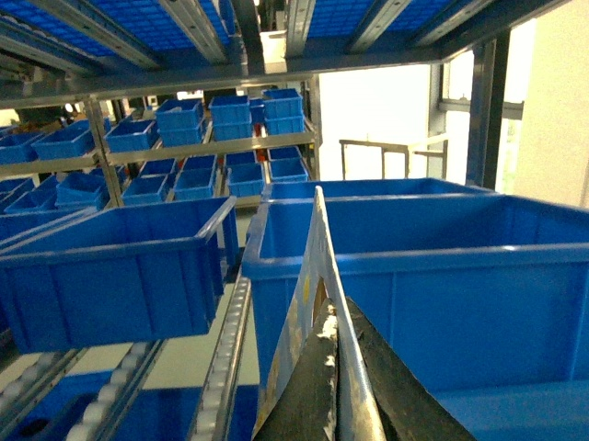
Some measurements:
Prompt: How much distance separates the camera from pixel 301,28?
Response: 651 millimeters

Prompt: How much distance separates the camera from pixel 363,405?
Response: 67 millimeters

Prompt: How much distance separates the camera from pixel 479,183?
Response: 851 millimeters

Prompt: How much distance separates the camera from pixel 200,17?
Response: 535 millimeters

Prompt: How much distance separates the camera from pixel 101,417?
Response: 457 millimeters

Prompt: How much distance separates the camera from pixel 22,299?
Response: 562 millimeters

